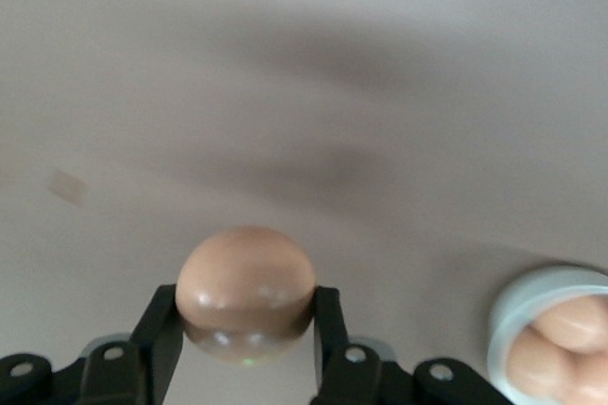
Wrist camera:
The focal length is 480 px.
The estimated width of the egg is 0.041 m.
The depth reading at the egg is 0.137 m.
